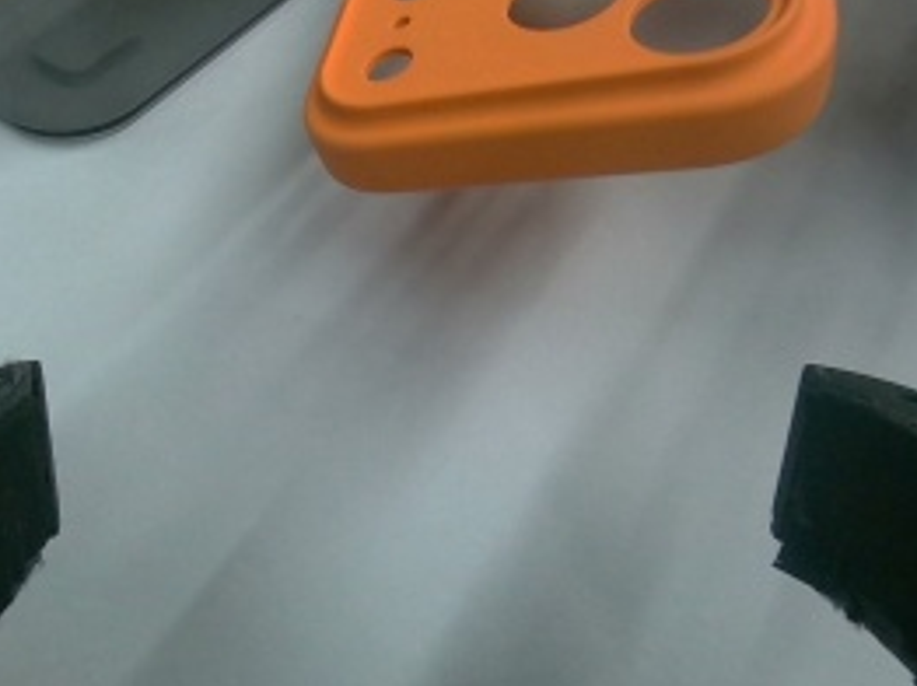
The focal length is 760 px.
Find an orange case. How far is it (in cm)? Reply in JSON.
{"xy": [463, 99], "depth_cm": 10.4}
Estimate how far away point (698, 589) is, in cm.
13.0
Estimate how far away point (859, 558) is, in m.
0.076
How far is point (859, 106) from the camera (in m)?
0.198
